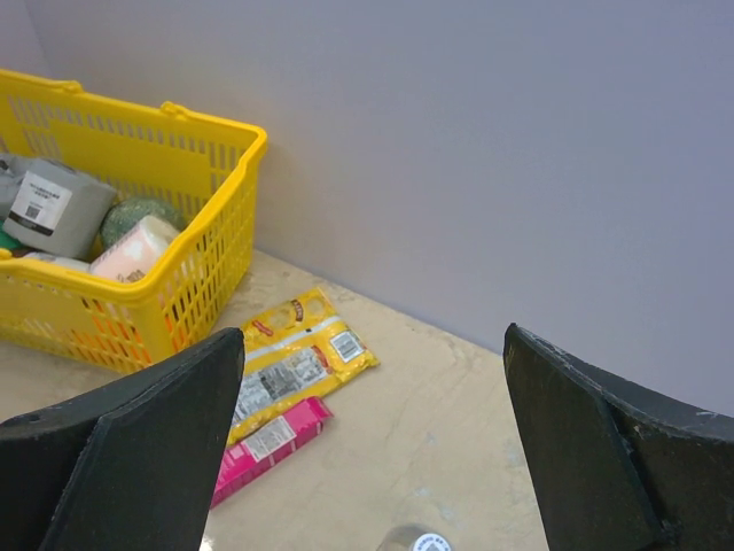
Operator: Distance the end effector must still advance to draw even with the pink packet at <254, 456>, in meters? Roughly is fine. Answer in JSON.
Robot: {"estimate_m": 0.10}
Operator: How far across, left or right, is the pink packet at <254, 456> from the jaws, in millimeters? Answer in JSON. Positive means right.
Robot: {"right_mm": -140}
